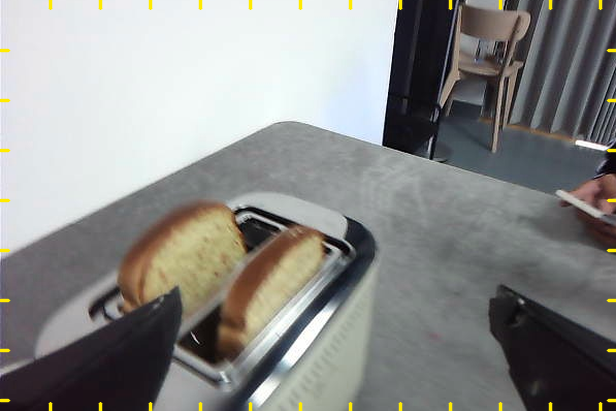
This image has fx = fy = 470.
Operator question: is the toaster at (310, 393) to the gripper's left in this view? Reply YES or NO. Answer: YES
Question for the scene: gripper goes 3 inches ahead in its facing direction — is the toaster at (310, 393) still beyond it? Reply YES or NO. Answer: YES
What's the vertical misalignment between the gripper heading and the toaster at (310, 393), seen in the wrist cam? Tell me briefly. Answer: A correction of 6.8 inches down.
